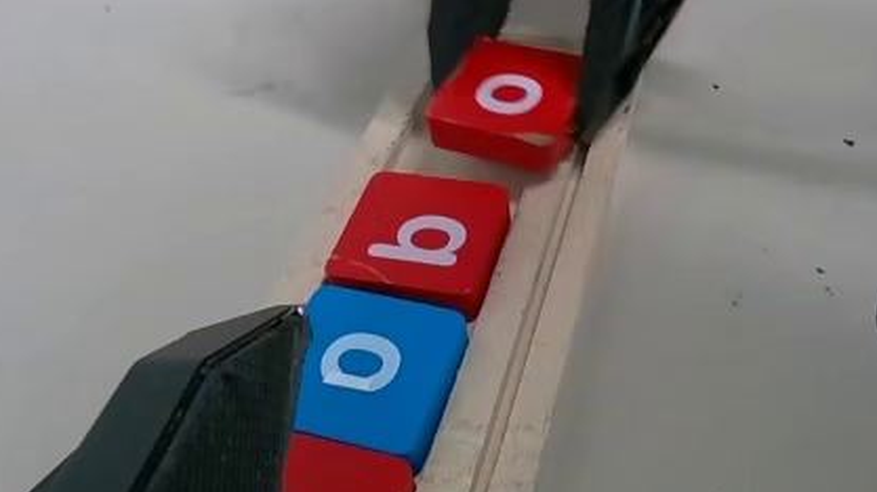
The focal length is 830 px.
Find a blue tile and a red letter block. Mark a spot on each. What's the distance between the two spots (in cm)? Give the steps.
Blue tile: at (381, 364), depth ≈ 14.7 cm
Red letter block: at (423, 238), depth ≈ 16.6 cm
Offset across the image ≈ 2.4 cm
Depth offset = 16.6 - 14.7 = 1.9 cm
Total distance = √(offset across the image² + depth offset²) = √(2.4² + 1.9²) = 3.1 cm
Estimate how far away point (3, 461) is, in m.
0.15
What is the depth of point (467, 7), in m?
0.19
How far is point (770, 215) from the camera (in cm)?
18.0
